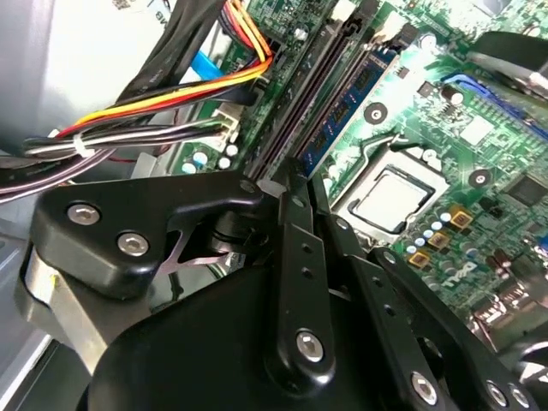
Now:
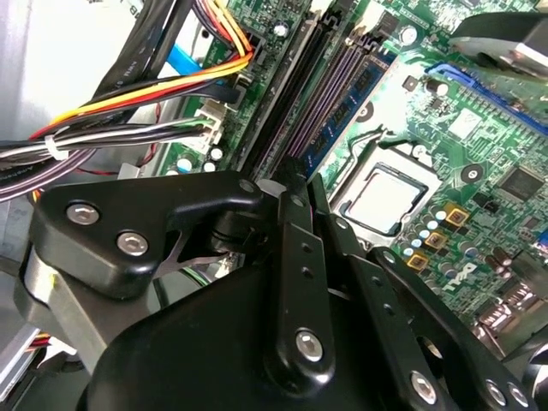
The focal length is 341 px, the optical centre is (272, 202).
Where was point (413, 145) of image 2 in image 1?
[423, 149]
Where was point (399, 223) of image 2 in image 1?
[404, 222]
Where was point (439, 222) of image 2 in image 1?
[444, 223]
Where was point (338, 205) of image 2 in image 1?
[346, 203]
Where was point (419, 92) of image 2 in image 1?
[433, 98]
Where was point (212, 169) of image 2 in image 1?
[226, 164]
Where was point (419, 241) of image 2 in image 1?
[422, 240]
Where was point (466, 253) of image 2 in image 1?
[467, 253]
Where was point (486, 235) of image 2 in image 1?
[489, 237]
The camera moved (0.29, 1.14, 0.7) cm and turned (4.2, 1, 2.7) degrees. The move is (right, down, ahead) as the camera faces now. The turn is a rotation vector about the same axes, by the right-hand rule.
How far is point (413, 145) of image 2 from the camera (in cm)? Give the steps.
Same point in image 1: (423, 149)
Lens distortion: small
Corrected for the turn = (423, 149) rotated by (-4.2, -1, -2.7) degrees = (413, 168)
Parallax in y = 168 − 145 = 23 px
Pixels from centre = 168 − 202 = -34 px
Depth = (focal length × move down − pixels from centre × move ahead) / parallax = (341 × 1.14 − (-34) × 0.7) / 23 = (388.74 − (-23.8)) / 23 = 412.54 / 23 = 17.9 cm
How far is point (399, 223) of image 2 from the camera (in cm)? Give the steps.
Same point in image 1: (404, 222)
Lens distortion: small
Corrected for the turn = (404, 222) rotated by (-4.2, -1, -2.7) degrees = (399, 241)
Parallax in y = 241 − 223 = 18 px
Pixels from centre = 241 − 202 = 39 px
Depth = (focal length × move down − pixels from centre × move ahead) / parallax = (341 × 1.14 − 39 × 0.7) / 18 = (388.74 − 27.3) / 18 = 361.44 / 18 = 20.1 cm
